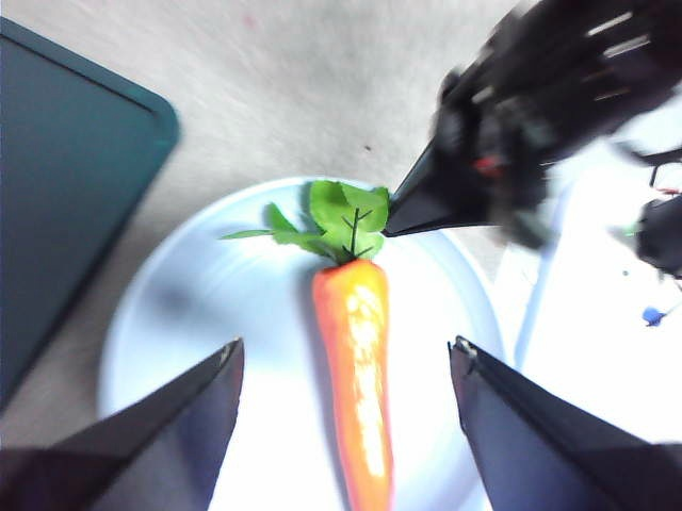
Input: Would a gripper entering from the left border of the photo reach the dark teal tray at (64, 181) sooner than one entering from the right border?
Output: yes
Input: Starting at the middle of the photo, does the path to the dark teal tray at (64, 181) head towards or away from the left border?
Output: towards
